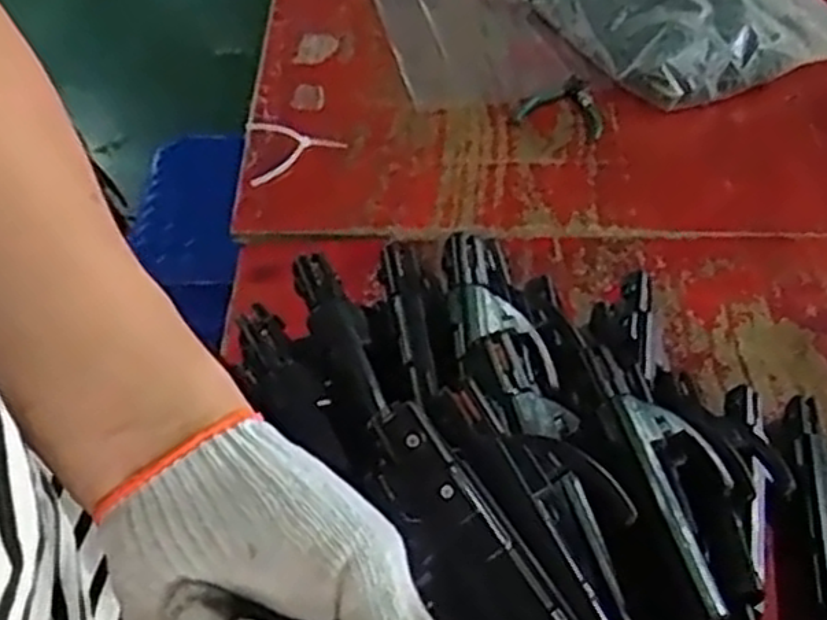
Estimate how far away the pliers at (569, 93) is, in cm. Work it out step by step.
Edges: (517, 105), (604, 128)
Actual size across the view ≈ 10.0 cm
Apparent size = √((604 - 517)² + (128 - 105)²) = 90 px
Focal length ≈ 890 px
Depth = focal length · actual size / apparent size = 890 · 10.0 / 90 = 98.9 cm
